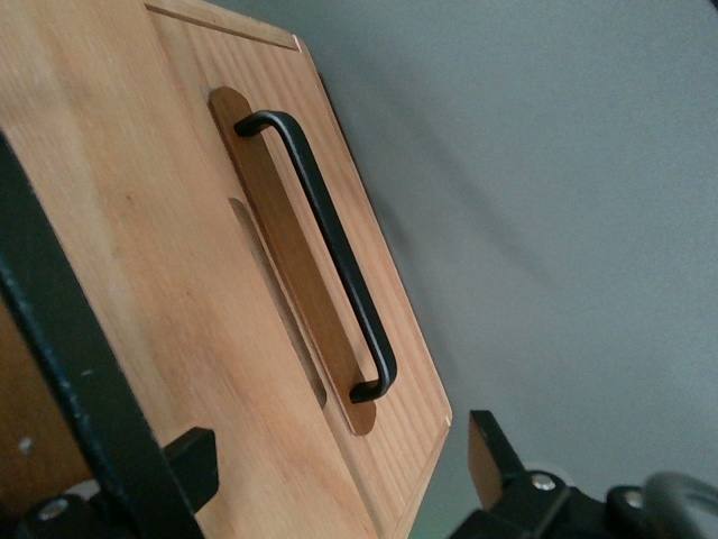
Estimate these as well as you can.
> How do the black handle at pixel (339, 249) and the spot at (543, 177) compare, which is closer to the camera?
the black handle at pixel (339, 249)
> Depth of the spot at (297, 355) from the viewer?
22.6 cm
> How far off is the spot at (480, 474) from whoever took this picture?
12.0 cm
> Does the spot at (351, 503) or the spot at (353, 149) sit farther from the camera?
the spot at (353, 149)
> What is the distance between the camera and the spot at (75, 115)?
13.9 cm
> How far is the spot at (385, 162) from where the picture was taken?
34.4 cm
